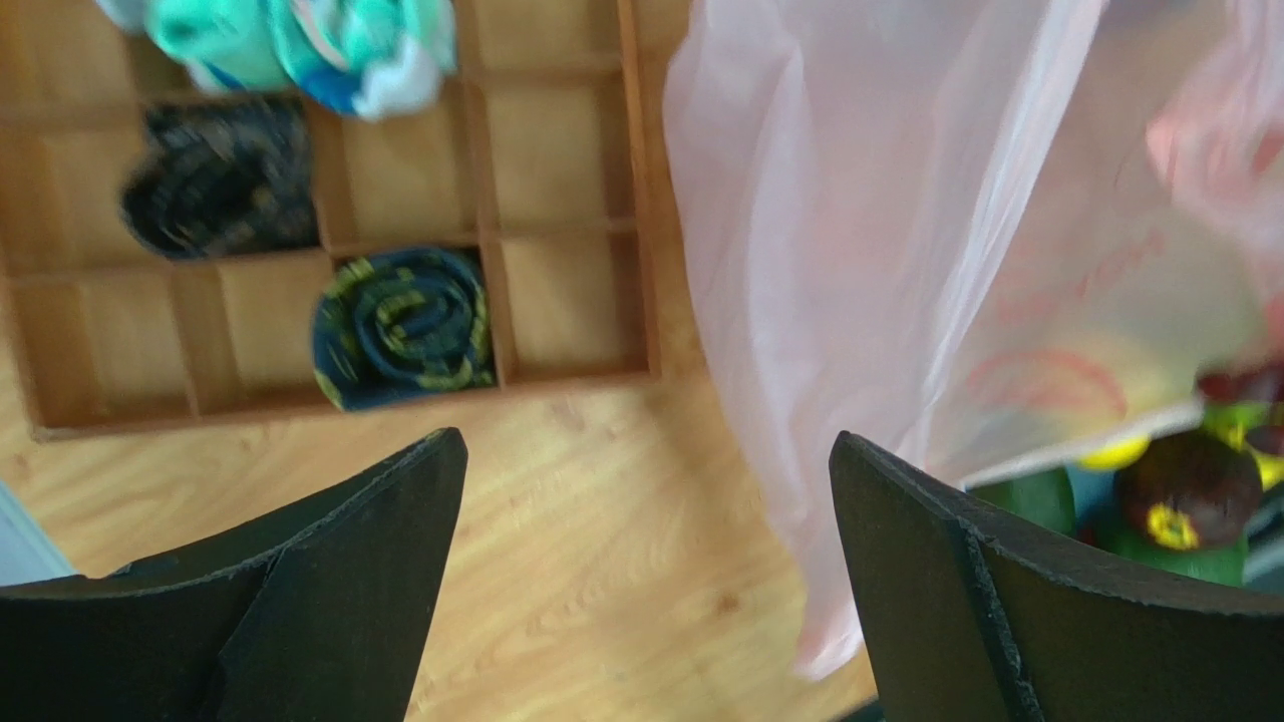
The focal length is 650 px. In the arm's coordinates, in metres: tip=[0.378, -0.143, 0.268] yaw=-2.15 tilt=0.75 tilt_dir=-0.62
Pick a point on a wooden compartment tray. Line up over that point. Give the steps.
Wooden compartment tray: pixel (163, 344)
Going straight down, the gripper lands at: (633, 345)
Gap right in the picture ≈ -0.285 m
Gap up in the picture ≈ -0.001 m
Picture right, in the arm's axes = (cos(yaw), sin(yaw)) = (cos(-2.15), sin(-2.15)) = (-0.547, -0.837)
Picture up, in the arm's axes = (-sin(yaw), cos(yaw)) = (0.837, -0.547)
Move = gap right × picture right + gap up × picture up = -0.285 × (-0.547, -0.837) + (-0.001) × (0.837, -0.547) = (0.155, 0.239) m
New position = tip + move = (0.378, -0.143) + (0.155, 0.239) = (0.533, 0.096) m
Length of the move = √(0.155² + 0.239²) = 0.285 m
Lined up to begin with (within 0.02 m)? 0.285 ≥ 0.02, so no
